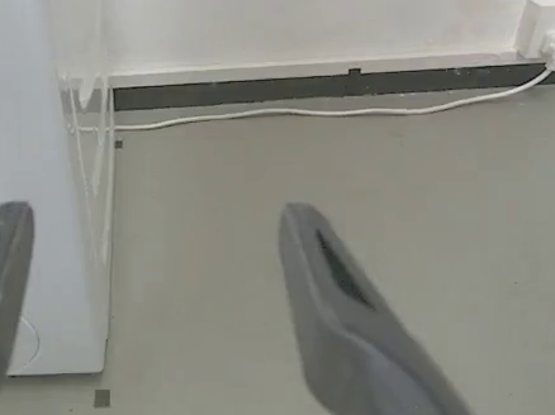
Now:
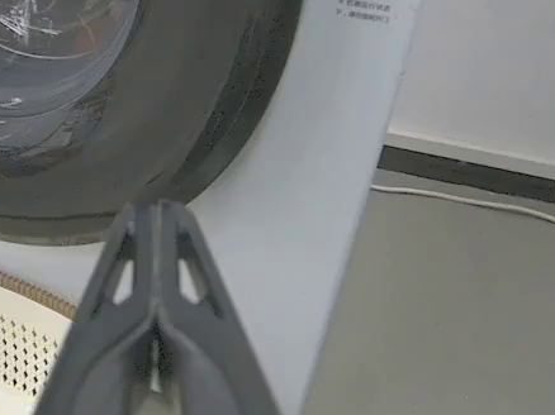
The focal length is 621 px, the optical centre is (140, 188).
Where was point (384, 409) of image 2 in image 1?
[185, 318]
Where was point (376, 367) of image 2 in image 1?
[172, 284]
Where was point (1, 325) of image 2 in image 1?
out of view
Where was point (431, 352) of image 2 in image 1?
[217, 255]
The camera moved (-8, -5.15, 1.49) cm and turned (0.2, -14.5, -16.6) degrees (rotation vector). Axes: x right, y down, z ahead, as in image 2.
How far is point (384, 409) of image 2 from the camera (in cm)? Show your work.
In image 1: (185, 318)
Lens distortion: small
With the camera's turn undone = (185, 318) rotated by (-0.2, 14.5, 16.6) degrees = (305, 357)
Shift in x = 305 - 384 = -79 px
Pixels from centre = 305 - 140 = 165 px
Depth = (focal length · move right - pixels from centre · move ahead) / shift = (621 · (-8) - 165 · 1.49) / (-79) = (-4968 - 245.85) / (-79) = -5213.85 / (-79) = 66.0 cm
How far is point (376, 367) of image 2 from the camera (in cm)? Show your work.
In image 1: (172, 284)
Lens distortion: small
With the camera's turn undone = (172, 284) rotated by (-0.2, 14.5, 16.6) degrees = (302, 319)
Shift in x = 302 - 376 = -74 px
Pixels from centre = 302 - 140 = 162 px
Depth = (focal length · move right - pixels from centre · move ahead) / shift = (621 · (-8) - 162 · 1.49) / (-74) = (-4968 - 241.38) / (-74) = -5209.38 / (-74) = 70.4 cm
